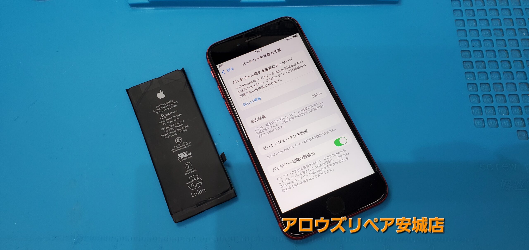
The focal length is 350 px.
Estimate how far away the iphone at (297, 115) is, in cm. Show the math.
Edge pixels: (255, 27), (341, 218)
True size across the line of sight ~ 13.1 cm
Apparent size = sqrt((341 - 255)**2 + (218 - 27)**2) = 209 px
Depth = focal length * true size / apparent size = 350 * 13.1 / 209 = 21.9 cm
